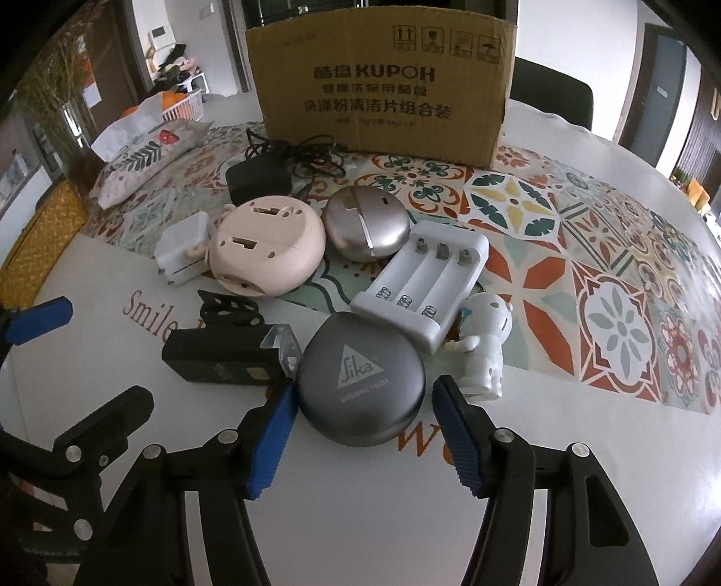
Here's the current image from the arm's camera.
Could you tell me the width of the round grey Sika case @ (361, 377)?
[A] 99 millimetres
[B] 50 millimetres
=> [B] 50 millimetres
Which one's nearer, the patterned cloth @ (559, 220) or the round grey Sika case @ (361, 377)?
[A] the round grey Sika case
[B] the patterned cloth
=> [A] the round grey Sika case
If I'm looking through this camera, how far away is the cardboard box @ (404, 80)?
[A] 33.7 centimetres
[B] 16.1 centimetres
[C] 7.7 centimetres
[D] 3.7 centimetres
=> [B] 16.1 centimetres
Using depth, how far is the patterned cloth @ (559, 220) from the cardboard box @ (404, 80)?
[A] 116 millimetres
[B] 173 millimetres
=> [B] 173 millimetres
